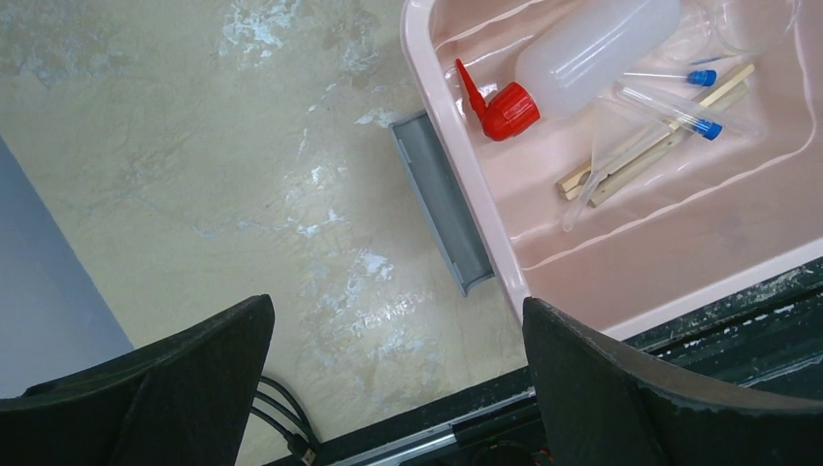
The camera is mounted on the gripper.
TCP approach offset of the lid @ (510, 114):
183 mm
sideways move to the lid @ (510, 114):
right by 74 mm
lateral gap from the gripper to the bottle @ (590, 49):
right by 127 mm
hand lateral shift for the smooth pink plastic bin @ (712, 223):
right by 216 mm
